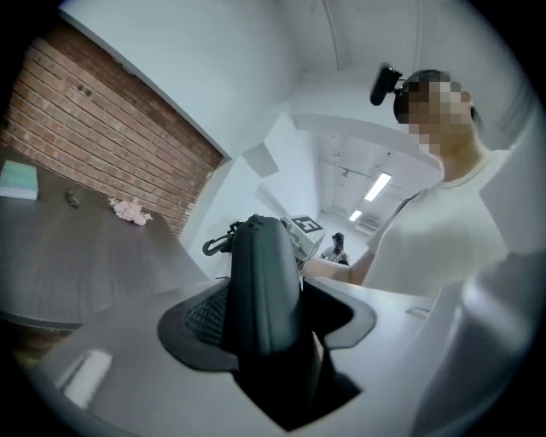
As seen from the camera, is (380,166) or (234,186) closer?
(234,186)

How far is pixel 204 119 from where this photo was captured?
0.677 metres

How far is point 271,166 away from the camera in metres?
1.208

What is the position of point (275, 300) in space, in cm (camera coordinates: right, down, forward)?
(0.5, 6.2, 8.5)

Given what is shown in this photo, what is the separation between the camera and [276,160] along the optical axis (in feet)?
3.869

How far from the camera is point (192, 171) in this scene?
0.894m

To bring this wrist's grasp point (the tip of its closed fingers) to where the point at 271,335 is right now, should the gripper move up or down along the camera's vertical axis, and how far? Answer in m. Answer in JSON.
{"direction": "down", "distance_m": 0.026}

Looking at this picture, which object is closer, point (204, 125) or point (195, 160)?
point (204, 125)

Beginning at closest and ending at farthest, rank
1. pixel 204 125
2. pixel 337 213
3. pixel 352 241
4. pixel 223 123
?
pixel 204 125 < pixel 223 123 < pixel 352 241 < pixel 337 213

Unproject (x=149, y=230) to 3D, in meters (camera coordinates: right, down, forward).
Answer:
(-0.615, 0.075, 0.519)

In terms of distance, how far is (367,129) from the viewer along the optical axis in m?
0.815

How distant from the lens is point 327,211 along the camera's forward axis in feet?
16.312

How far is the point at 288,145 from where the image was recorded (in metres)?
1.238

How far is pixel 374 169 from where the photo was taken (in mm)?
2283

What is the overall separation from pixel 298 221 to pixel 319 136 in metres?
2.795

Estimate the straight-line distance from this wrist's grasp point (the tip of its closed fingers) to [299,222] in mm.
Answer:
163

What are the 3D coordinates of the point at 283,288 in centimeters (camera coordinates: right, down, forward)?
(1.1, 5.7, 9.2)

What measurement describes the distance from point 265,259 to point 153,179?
3.274 ft

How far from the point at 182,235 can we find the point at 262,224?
115.5cm

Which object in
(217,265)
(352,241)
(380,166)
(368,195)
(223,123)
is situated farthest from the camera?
(352,241)

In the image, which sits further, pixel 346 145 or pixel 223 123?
pixel 346 145

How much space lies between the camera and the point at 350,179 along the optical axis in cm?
306.2

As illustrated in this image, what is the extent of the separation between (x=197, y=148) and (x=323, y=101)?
1.264 meters

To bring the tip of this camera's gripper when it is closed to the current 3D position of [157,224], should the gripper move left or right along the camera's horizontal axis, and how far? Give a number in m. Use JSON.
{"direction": "left", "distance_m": 0.682}

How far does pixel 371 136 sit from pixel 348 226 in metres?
4.404

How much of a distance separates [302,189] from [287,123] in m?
1.711

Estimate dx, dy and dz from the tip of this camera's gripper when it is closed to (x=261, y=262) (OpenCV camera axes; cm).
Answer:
(-1.4, -1.5, -0.9)
